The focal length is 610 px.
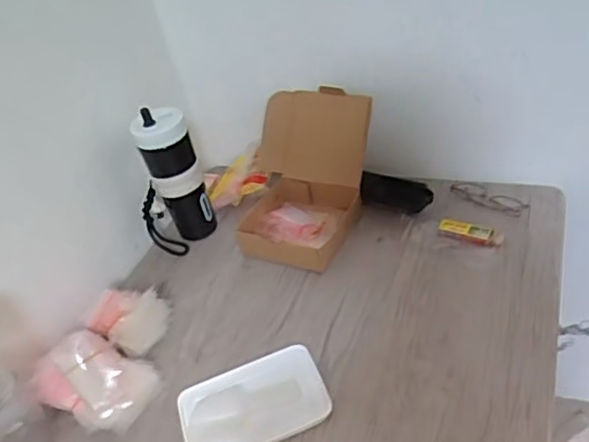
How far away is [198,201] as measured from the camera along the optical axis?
3.436 feet

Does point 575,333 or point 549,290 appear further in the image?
point 575,333

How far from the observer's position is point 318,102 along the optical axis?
104.2cm

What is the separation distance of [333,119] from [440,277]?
1.061 ft

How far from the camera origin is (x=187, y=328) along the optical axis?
915 mm

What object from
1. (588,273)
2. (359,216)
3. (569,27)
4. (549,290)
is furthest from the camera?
(588,273)

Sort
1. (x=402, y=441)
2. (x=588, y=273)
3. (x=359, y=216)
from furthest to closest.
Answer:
(x=588, y=273) → (x=359, y=216) → (x=402, y=441)

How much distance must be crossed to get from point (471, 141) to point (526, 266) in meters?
0.244

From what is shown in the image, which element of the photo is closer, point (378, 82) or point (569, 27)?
point (569, 27)

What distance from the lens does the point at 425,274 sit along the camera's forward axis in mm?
928

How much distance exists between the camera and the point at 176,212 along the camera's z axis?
3.442 feet

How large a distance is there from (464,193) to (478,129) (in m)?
0.110

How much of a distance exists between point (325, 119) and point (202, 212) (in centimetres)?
26.3

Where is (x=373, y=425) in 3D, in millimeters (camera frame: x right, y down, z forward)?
(98, 251, 744)

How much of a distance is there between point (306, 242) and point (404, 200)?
7.03 inches

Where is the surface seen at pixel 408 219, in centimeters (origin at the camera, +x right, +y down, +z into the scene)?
(18.7, -0.2, 99.4)

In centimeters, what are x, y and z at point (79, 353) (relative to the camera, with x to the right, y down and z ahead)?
(-28.0, 17.3, 81.2)

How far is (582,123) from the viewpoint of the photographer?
0.961 metres

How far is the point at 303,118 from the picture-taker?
105.0 centimetres

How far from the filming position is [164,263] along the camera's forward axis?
3.437 ft

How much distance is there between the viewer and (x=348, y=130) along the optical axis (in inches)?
40.65

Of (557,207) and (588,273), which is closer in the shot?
(557,207)

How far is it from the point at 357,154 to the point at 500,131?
0.242 meters
